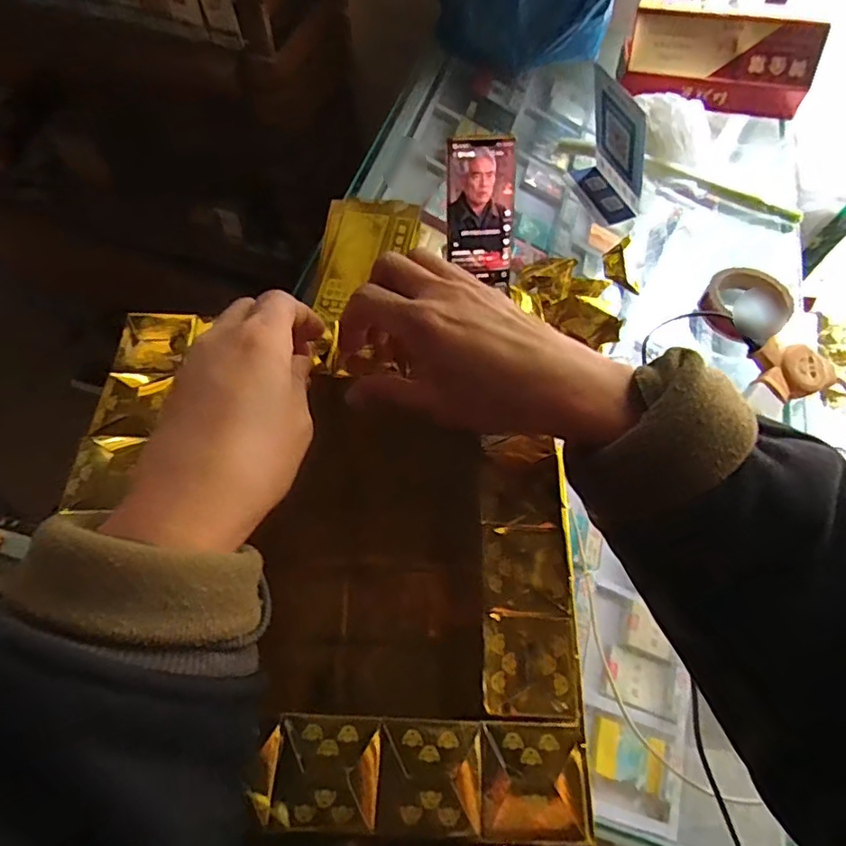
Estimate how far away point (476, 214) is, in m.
0.631
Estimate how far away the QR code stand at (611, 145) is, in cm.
74.9
